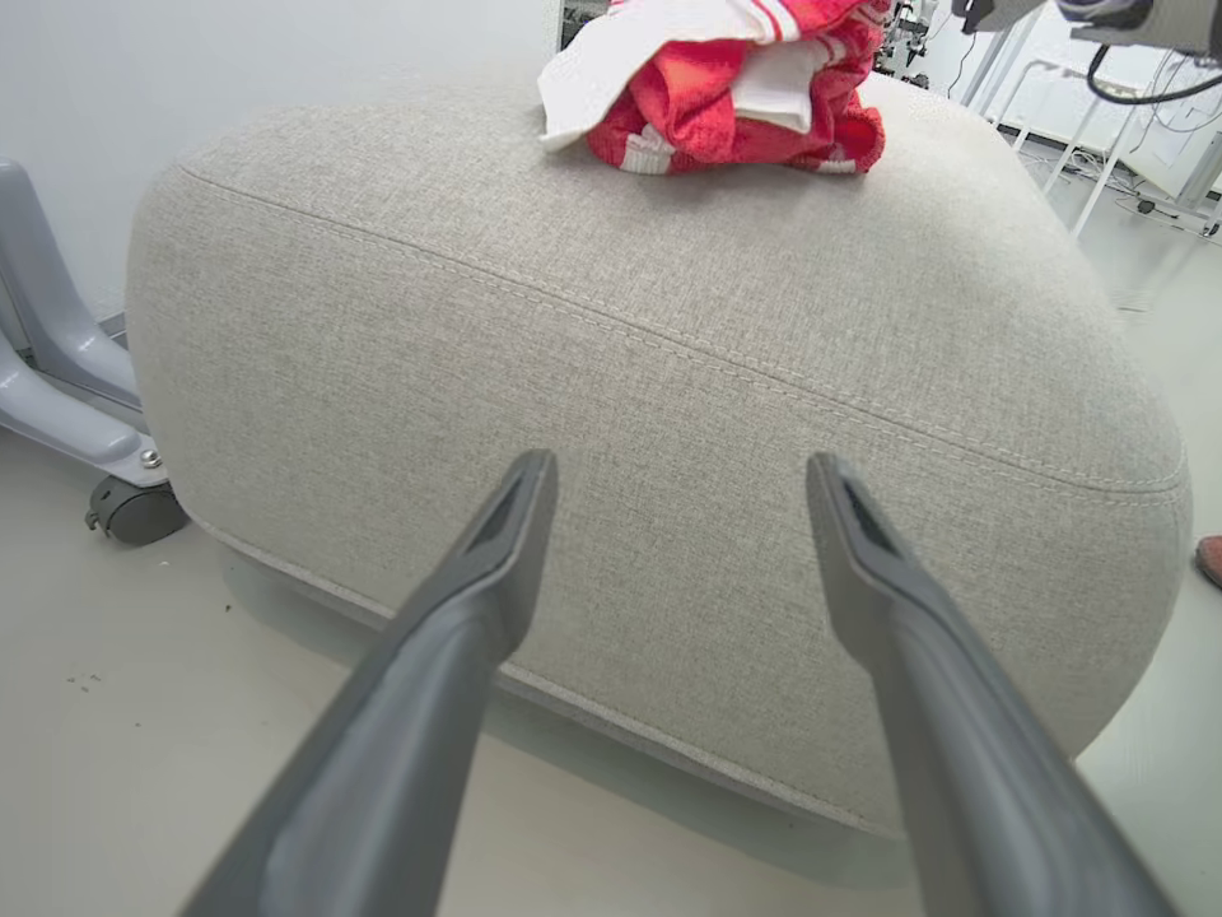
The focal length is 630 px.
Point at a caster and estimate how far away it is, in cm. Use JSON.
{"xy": [140, 513], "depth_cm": 46.2}
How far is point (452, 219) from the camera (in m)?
0.267
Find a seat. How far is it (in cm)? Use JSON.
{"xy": [638, 382], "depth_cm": 24.3}
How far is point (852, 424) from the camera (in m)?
0.236
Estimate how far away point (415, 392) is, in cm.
26.1
